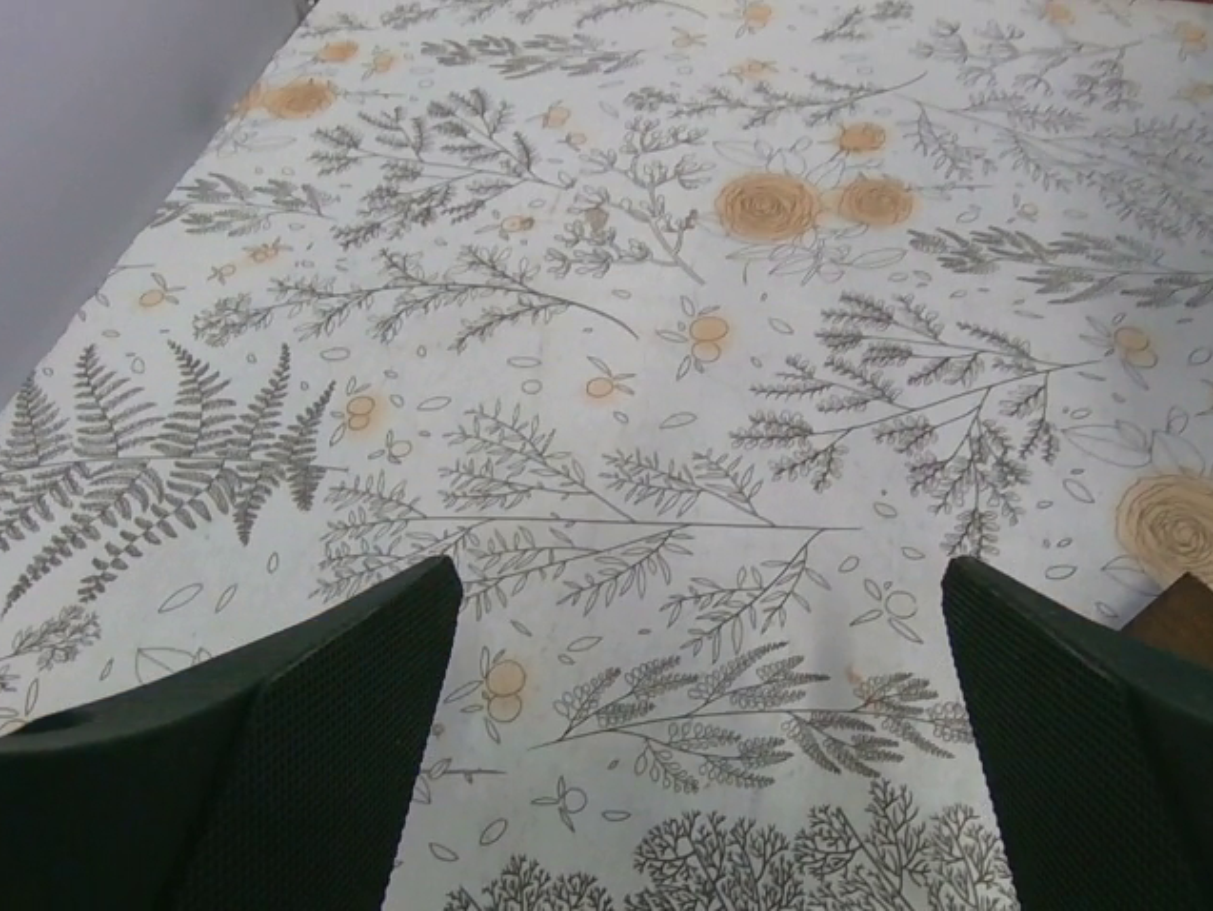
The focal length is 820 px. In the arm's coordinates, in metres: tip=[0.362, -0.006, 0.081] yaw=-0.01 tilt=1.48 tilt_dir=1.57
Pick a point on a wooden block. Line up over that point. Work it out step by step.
Wooden block: pixel (1189, 624)
Spot straight below the gripper: (716, 698)
Offset right in the picture ≈ 0.117 m
Offset up in the picture ≈ 0.012 m
Picture right, in the arm's axes = (cos(yaw), sin(yaw)) = (cos(-0.01), sin(-0.01)) = (1.000, -0.010)
Picture up, in the arm's axes = (-sin(yaw), cos(yaw)) = (0.010, 1.000)
Move = offset right × picture right + offset up × picture up = 0.117 × (1.000, -0.010) + 0.012 × (0.010, 1.000) = (0.117, 0.011) m
Goal = tip + move = (0.362, -0.006) + (0.117, 0.011) = (0.479, 0.005) m
Length of the move = √(0.117² + 0.011²) = 0.118 m
Lined up already (within 0.02 m)? 0.118 ≥ 0.02, so no
